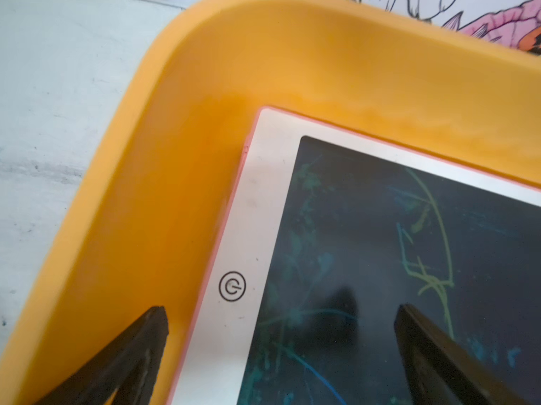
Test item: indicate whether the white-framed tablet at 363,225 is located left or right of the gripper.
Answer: right
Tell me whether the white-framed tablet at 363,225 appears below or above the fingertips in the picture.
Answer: above
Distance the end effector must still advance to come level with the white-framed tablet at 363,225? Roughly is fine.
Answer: 0.05 metres
